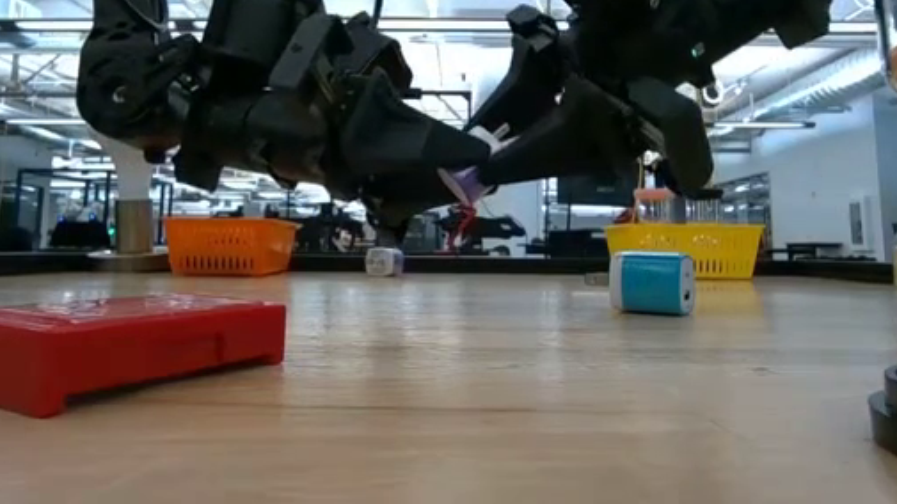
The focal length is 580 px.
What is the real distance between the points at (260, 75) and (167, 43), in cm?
12.5
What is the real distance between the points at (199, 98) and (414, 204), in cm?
16.2
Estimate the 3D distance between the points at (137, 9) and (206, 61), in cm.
5.4
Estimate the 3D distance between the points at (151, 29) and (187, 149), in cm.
8.2
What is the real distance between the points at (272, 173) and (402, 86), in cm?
10.8
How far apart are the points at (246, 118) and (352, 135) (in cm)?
9.3
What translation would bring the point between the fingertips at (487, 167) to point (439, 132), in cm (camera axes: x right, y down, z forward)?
-2.7, -2.0, -1.0
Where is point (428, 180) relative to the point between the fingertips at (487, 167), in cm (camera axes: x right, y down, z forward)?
-3.5, 0.7, 2.8
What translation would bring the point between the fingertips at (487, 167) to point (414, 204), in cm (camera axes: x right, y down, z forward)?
-4.4, 2.2, 2.7
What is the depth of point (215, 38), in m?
0.40
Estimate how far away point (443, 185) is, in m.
0.35
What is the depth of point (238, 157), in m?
0.37
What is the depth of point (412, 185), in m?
0.36
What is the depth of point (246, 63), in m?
0.39
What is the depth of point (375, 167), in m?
0.32
